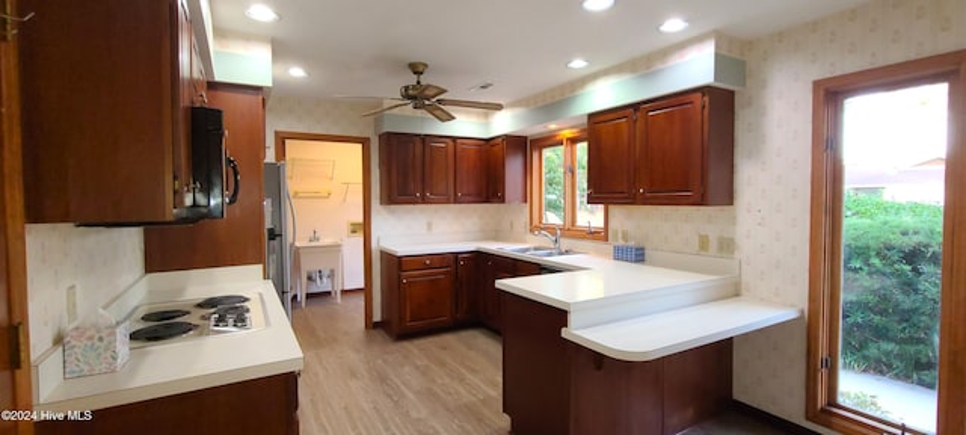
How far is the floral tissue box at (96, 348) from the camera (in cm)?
132.8
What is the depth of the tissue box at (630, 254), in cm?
348.9
